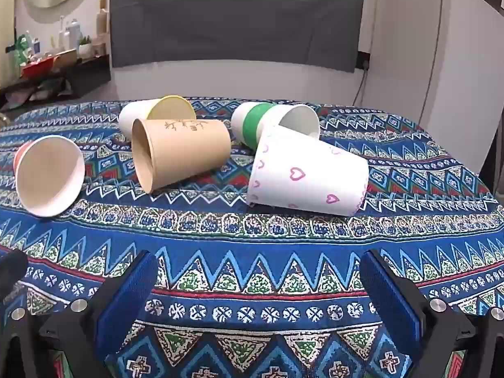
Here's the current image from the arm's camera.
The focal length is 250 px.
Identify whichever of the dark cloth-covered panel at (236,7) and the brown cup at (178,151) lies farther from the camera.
The dark cloth-covered panel
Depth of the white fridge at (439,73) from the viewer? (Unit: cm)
Roughly 57.4 centimetres
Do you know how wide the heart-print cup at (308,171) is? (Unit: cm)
Roughly 5.7 centimetres
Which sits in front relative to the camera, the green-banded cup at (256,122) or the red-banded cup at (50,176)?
The red-banded cup
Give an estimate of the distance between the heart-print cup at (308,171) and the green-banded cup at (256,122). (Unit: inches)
Roughly 4.2 inches
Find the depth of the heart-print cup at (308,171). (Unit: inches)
Roughly 7.2 inches
